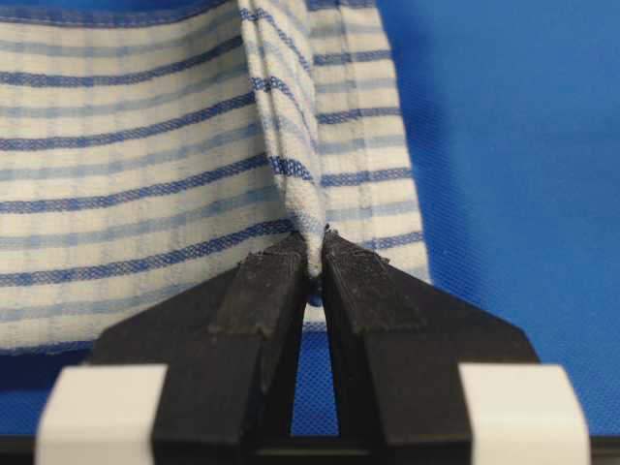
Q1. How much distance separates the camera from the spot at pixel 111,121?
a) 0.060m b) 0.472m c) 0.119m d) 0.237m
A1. d

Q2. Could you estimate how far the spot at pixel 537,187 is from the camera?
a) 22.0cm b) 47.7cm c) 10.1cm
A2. a

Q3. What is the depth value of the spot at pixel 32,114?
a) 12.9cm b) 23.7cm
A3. b

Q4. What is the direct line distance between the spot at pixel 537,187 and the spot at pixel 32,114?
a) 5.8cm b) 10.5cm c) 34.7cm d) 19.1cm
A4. d

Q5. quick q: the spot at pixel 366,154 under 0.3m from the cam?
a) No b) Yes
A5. b

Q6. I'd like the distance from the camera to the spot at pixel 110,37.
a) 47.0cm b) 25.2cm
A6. b

